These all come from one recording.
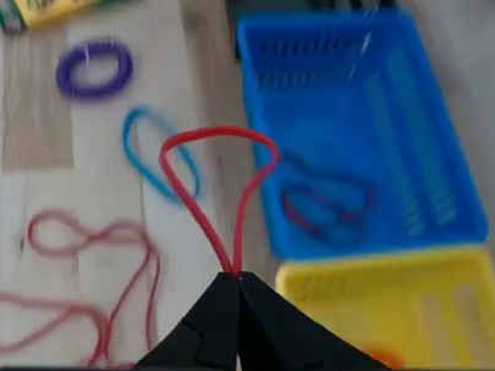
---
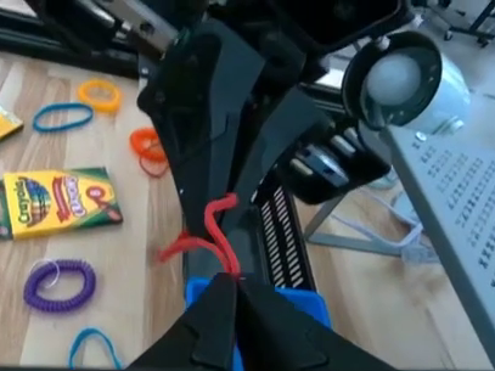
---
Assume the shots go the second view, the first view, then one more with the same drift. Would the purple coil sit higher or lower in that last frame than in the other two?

Higher

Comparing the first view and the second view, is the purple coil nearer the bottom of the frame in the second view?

Yes

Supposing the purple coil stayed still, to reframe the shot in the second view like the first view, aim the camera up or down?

Down

